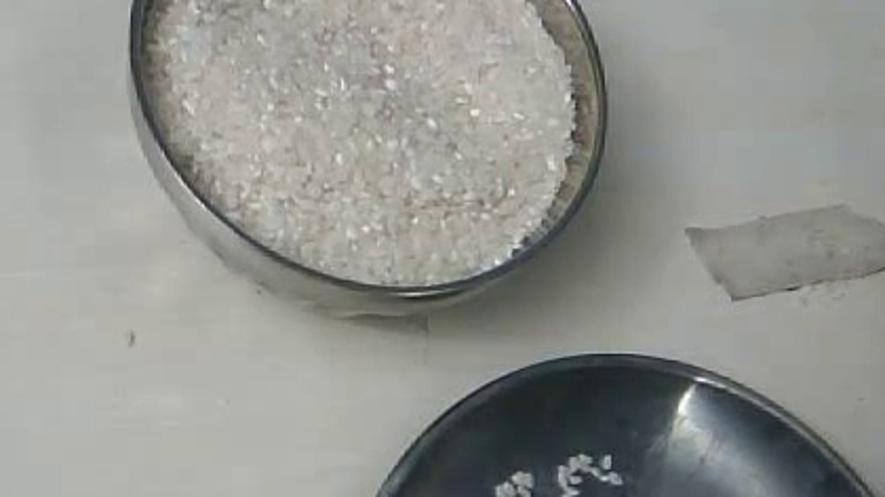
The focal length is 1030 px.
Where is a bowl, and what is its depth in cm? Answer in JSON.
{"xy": [175, 148], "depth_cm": 27.3}
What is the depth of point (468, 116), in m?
0.302
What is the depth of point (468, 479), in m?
0.324
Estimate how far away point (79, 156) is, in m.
0.332
